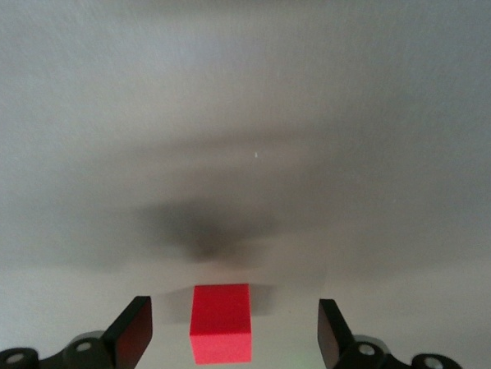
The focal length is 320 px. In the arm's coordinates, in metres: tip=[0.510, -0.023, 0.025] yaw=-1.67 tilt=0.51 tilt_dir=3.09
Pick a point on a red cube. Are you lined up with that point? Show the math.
Red cube: at (221, 323)
Going straight down, the gripper lands at: (235, 272)
Error right in the image ~ -0.009 m
Error up in the image ~ -0.017 m
Image right, in the arm's axes = (cos(yaw), sin(yaw)) = (cos(-1.67), sin(-1.67)) = (-0.099, -0.995)
Image up, in the arm's axes = (-sin(yaw), cos(yaw)) = (0.995, -0.099)
Move = error right * image right + error up * image up = -0.009 * (-0.099, -0.995) + (-0.017) * (0.995, -0.099) = (-0.016, 0.011) m
Target = tip + move = (0.510, -0.023) + (-0.016, 0.011) = (0.494, -0.012) m
Length of the move = sqrt((-0.016)**2 + 0.011**2) = 0.019 m
Lined up (within 0.02 m)? 0.019 < 0.02, so yes
